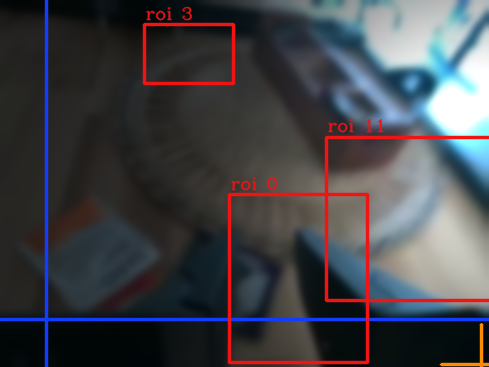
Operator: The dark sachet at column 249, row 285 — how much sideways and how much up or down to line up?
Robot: 0.4cm left, then 9.8cm down
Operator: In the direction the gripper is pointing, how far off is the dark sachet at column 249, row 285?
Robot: 10.5cm
